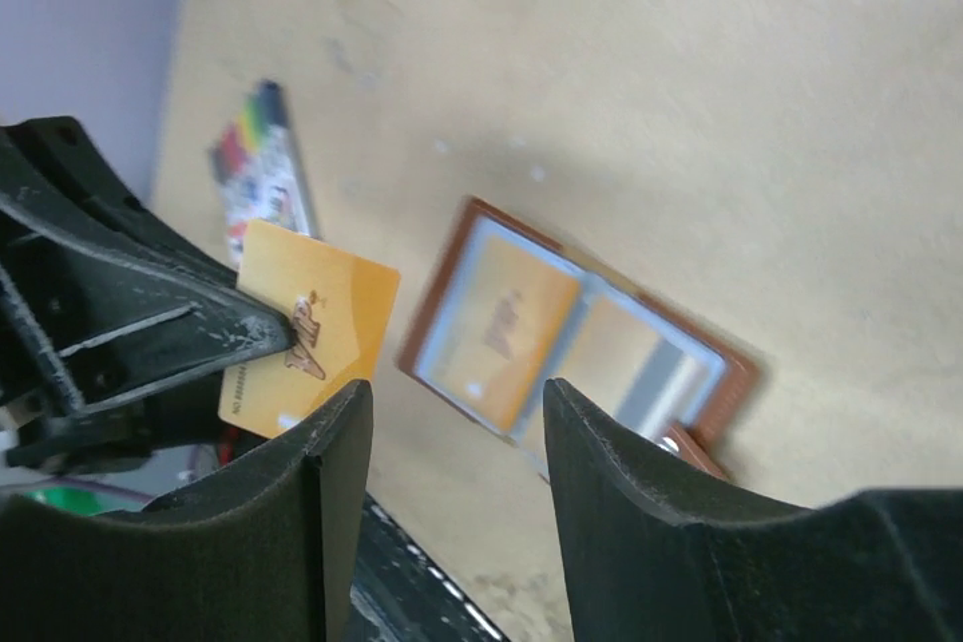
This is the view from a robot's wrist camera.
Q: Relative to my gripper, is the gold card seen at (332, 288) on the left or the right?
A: left
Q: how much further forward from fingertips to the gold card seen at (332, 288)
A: 0.051 m
